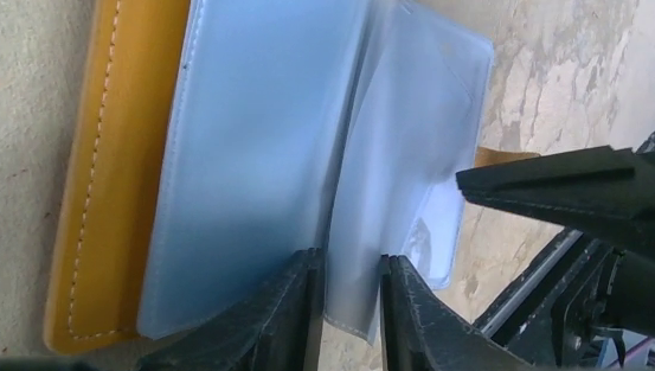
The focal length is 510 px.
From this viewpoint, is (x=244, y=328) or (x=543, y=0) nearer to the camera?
(x=244, y=328)

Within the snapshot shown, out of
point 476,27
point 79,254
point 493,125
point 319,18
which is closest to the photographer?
point 79,254

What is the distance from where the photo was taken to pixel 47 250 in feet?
0.362

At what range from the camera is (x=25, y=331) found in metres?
0.110

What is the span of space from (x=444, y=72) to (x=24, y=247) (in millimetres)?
126

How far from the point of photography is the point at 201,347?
8.1 cm

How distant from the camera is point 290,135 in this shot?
0.445 feet

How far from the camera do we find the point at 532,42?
0.256 m

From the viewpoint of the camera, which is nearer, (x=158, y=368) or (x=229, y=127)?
(x=158, y=368)

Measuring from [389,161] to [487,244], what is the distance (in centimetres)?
13.2

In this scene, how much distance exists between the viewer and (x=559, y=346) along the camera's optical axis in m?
0.349

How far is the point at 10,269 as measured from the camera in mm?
106

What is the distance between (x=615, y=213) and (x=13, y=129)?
5.39 inches

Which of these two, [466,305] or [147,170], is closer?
[147,170]

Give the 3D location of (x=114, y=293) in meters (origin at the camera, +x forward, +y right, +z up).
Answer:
(0.111, -0.044, -0.022)

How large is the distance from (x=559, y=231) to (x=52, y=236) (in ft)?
1.035

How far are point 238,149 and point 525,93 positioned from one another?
0.191 m

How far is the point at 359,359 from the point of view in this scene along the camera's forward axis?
19.5 centimetres

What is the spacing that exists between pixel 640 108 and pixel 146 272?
0.480 meters

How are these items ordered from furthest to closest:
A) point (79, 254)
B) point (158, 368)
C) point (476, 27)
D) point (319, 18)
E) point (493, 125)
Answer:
point (493, 125)
point (476, 27)
point (319, 18)
point (79, 254)
point (158, 368)

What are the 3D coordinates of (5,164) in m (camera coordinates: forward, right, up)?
(0.102, -0.061, 0.004)

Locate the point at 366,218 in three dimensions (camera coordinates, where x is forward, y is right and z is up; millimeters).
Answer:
(147, 12, -10)

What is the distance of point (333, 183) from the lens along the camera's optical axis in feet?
0.497
